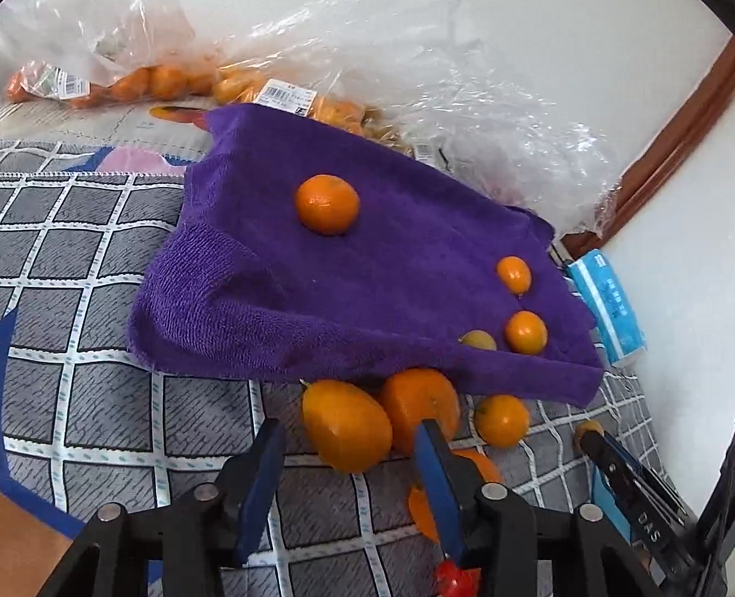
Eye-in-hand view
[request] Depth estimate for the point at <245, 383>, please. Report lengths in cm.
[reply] 13.2 centimeters
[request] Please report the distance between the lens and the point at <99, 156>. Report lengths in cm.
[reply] 16.2 centimeters
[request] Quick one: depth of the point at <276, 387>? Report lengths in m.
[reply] 0.137 meters
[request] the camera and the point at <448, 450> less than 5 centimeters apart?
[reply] no
